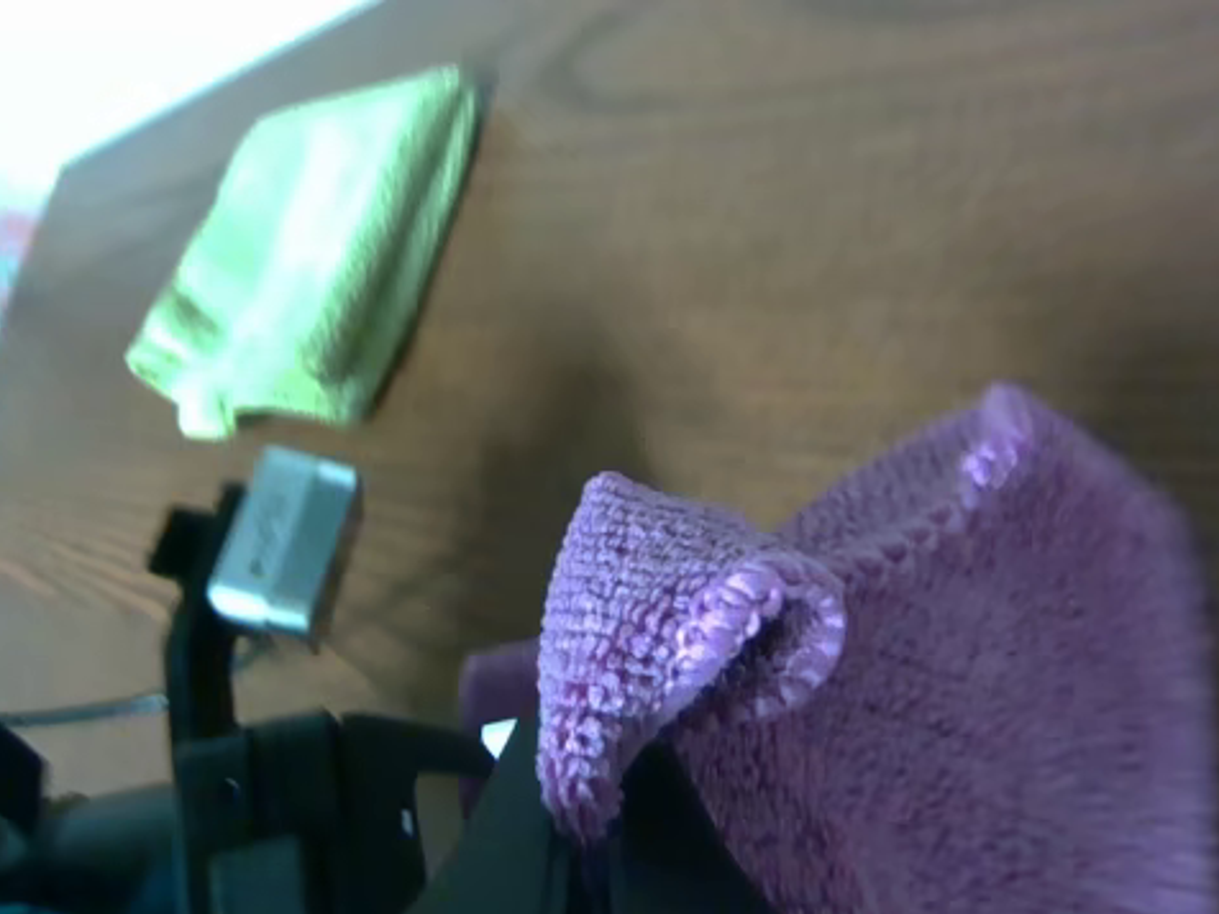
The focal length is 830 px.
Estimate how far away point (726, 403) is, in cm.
23.8
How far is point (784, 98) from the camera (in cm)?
25.8
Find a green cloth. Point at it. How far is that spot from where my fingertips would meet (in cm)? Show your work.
Where the fingertips would meet: at (572, 762), depth ≈ 9.5 cm
Green cloth: at (277, 323), depth ≈ 33.6 cm
Forward = object depth − fingertip depth = 33.6 − 9.5 = 24.1 cm
Right of the fingertips ≈ -12.0 cm
Down from the fingertips ≈ -8.9 cm
Distance = √(forward² + right² + down²) = √(24.1² + (-12.0)² + (-8.9)²) = 28.4 cm
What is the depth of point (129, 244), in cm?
56.8
